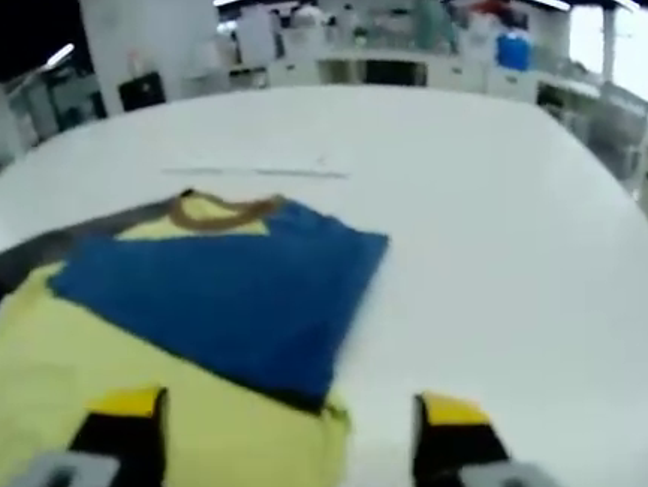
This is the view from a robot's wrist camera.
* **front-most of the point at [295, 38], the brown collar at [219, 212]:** The brown collar at [219, 212]
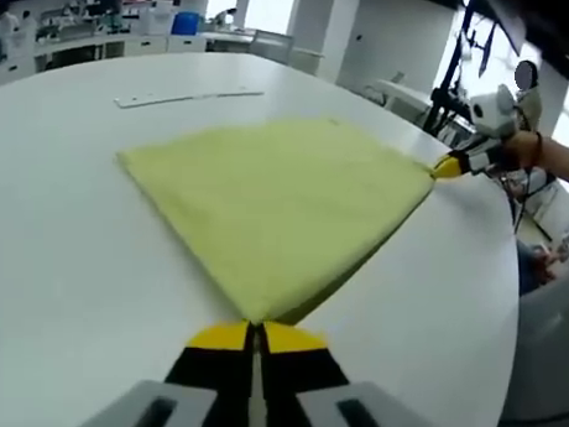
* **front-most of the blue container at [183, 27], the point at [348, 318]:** The point at [348, 318]
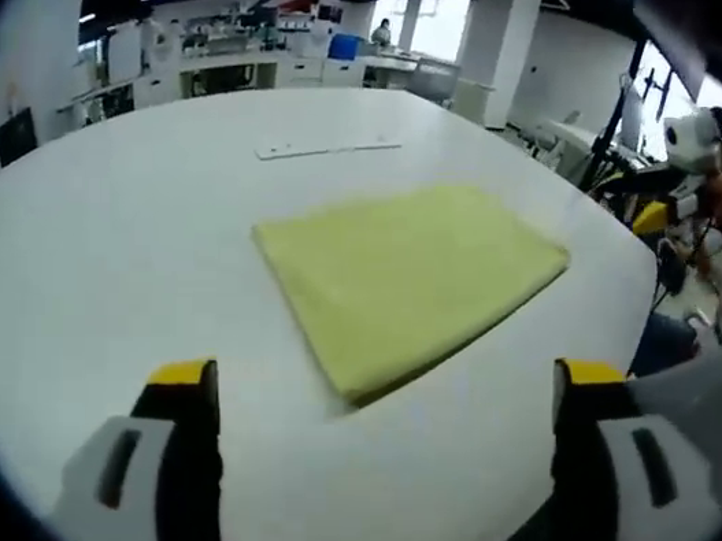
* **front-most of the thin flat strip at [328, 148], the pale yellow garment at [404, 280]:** The pale yellow garment
